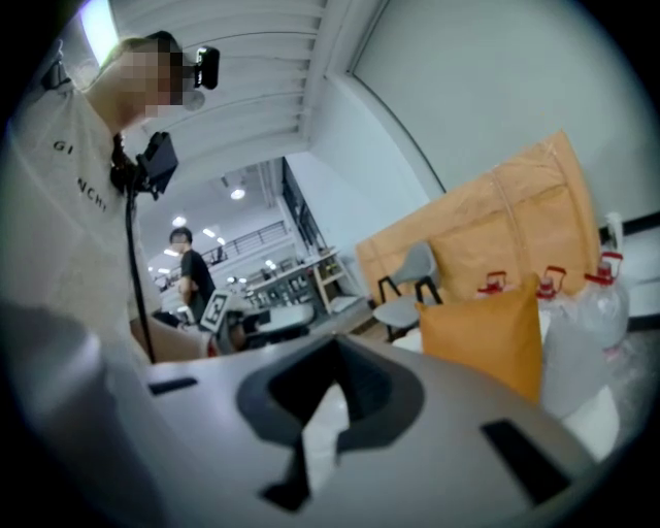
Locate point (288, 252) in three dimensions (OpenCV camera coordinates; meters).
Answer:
(-2.011, -0.328, 6.702)

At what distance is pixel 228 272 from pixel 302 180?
17.276ft

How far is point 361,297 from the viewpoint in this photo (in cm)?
213.5

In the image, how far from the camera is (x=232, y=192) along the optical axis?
5258mm

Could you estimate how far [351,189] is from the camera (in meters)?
1.657

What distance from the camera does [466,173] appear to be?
0.755 m

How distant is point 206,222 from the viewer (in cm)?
545.7

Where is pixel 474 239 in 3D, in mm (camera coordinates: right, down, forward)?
(797, -112, 698)

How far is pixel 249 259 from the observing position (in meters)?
6.159

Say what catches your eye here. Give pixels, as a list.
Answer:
- cushion [484, 334]

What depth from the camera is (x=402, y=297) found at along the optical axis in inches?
44.62

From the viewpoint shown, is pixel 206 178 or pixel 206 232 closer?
pixel 206 178

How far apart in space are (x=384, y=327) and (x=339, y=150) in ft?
6.371

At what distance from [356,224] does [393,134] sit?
3.513ft

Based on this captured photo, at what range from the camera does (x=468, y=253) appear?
759 millimetres

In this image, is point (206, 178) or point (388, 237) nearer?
point (388, 237)

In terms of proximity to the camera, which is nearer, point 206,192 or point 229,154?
point 229,154

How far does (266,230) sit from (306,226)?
8.465ft
